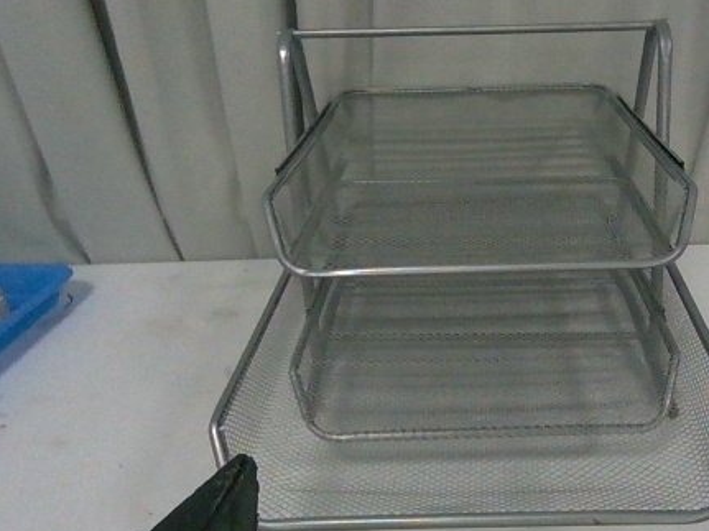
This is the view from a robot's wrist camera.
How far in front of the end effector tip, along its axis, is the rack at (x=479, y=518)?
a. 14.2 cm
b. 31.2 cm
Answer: a. 14.2 cm
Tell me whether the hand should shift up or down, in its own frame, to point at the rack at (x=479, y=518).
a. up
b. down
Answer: b. down
